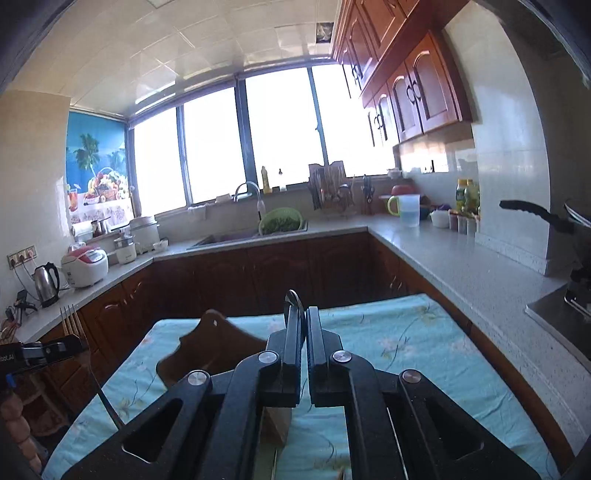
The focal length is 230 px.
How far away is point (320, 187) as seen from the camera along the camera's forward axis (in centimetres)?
155.4

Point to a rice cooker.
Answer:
[85,266]

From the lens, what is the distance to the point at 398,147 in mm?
1753

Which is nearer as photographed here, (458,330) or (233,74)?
(458,330)

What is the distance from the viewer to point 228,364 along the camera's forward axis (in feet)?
0.797

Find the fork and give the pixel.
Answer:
(72, 321)

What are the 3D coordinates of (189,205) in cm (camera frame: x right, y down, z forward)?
(-105.5, -45.1, 195.3)

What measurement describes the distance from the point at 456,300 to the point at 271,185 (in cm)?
165.0

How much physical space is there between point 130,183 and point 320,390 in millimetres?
2672

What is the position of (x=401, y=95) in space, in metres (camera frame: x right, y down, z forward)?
(0.553, -0.862, 0.931)

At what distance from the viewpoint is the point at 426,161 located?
1.347 metres

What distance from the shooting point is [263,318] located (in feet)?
1.838

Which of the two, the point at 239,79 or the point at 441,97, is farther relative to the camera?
the point at 239,79

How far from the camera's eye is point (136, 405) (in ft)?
0.895

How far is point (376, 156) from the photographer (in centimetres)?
179.9

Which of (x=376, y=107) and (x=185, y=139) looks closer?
(x=376, y=107)

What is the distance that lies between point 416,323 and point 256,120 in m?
2.003

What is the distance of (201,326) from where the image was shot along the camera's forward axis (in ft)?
0.844

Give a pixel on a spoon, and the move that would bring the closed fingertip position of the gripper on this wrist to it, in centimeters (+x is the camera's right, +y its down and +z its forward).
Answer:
[294,301], offset (-0.4, -0.9, -0.2)

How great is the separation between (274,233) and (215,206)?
2.425 ft

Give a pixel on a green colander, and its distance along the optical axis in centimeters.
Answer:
(283, 222), 155.1 centimeters
